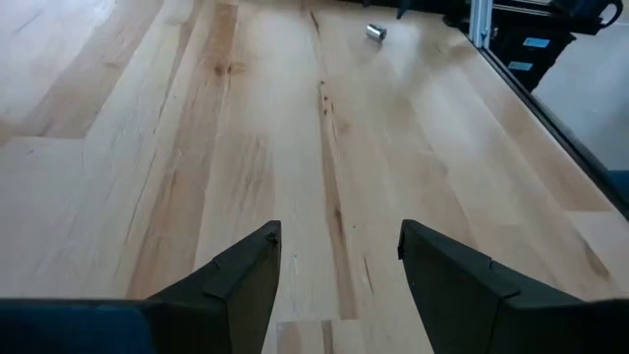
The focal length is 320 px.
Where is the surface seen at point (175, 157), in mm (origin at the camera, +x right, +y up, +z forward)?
(-98, 15, 220)

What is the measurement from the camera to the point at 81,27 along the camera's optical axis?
31.5 centimetres

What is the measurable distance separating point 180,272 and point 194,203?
0.151 ft

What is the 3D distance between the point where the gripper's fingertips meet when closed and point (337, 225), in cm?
9.4

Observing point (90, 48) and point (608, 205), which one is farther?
point (90, 48)

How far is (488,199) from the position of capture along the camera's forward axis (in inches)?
9.45

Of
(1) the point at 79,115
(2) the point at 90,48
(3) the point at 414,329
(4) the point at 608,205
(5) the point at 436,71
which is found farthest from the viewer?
(5) the point at 436,71

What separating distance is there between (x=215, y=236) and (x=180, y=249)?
0.066 ft

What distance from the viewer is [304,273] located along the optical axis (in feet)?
0.585

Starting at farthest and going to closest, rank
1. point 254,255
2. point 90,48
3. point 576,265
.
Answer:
point 90,48, point 576,265, point 254,255

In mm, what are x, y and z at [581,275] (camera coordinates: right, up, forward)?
(173, -63, 206)

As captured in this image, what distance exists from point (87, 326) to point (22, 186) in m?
0.214

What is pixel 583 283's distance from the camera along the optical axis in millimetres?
202

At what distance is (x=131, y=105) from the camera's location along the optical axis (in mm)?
249

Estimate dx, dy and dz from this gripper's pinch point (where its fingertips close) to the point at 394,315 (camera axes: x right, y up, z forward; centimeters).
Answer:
(3.2, -5.4, 6.1)

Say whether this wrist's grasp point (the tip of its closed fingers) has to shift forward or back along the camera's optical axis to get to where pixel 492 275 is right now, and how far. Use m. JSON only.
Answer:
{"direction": "back", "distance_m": 0.042}

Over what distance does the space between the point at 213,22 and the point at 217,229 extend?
281 millimetres

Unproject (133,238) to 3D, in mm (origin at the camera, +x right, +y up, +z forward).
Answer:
(-102, -33, 176)

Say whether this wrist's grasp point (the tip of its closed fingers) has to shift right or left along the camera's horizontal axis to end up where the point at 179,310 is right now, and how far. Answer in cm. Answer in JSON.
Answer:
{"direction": "left", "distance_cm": 2.8}

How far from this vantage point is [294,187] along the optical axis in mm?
219

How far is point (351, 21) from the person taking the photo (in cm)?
42.8

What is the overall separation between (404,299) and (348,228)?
53 mm

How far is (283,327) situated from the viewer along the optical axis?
0.516ft

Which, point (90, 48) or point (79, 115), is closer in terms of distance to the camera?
point (79, 115)

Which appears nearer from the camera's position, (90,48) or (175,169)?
(175,169)

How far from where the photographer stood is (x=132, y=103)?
251 millimetres

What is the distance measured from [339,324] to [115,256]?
12.4cm
